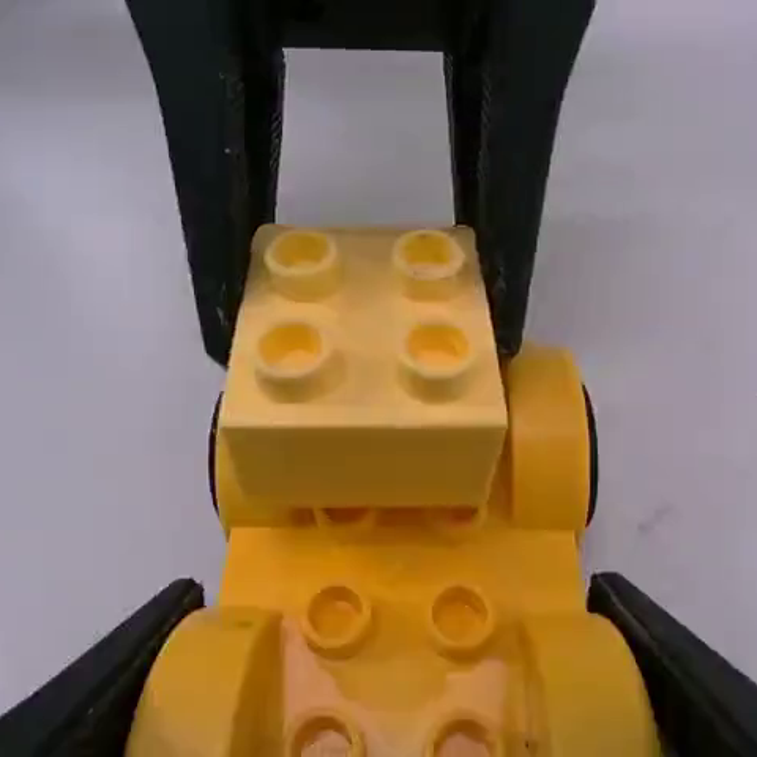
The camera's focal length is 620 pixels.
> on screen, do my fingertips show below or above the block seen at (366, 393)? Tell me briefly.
The fingertips appear below the block seen at (366, 393) in the picture.
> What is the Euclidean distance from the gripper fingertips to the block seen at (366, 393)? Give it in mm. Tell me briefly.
The fingertips are 41 mm from the block seen at (366, 393).
